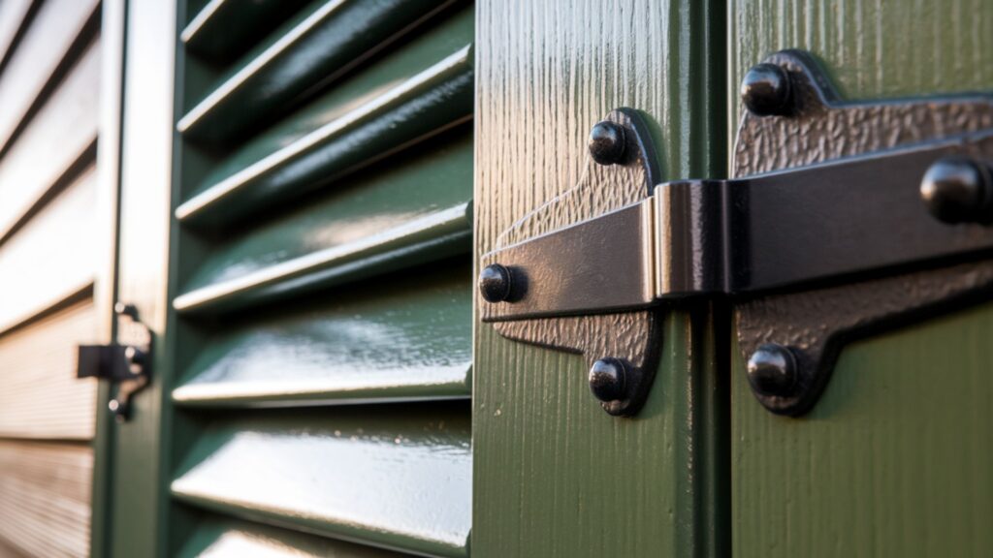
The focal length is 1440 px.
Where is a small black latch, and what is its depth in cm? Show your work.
Location: (120, 362)
Edge pixels: (117, 420), (131, 305)
Size in the image = √((131 - 117)² + (420 - 305)²) = 116 px
Real size ≈ 7.5 cm
Depth = focal length · real size / size in the image = 1440 · 7.5 / 116 = 93.1 cm
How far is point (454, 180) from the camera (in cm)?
63.8
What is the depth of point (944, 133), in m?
0.417
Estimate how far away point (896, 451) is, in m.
0.428
